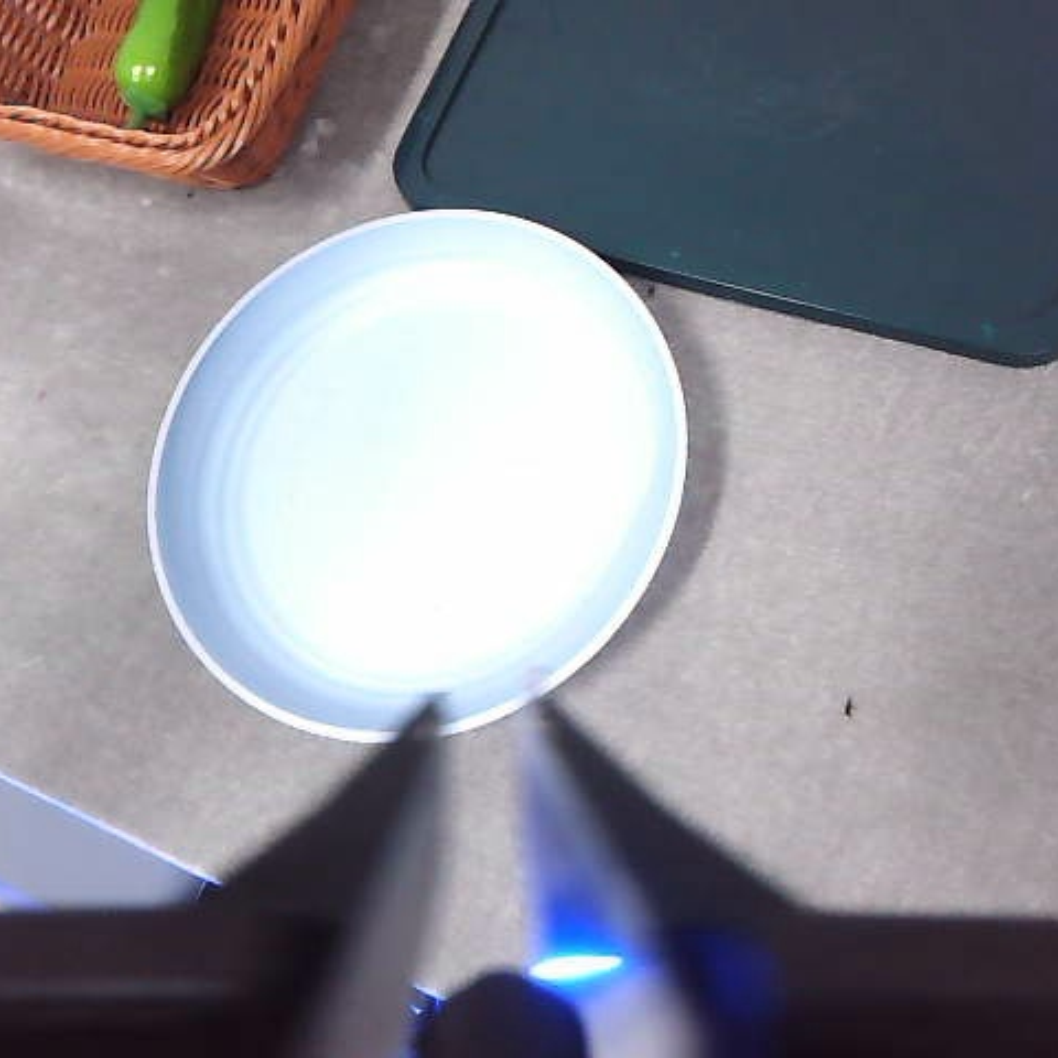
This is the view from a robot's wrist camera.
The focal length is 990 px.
Measured across, the round light-blue plate comes to 0.200 m.
Going straight from the round light-blue plate at pixel column 419, row 468 to the dark-green rectangular tray at pixel column 801, row 155 covers 0.183 m.
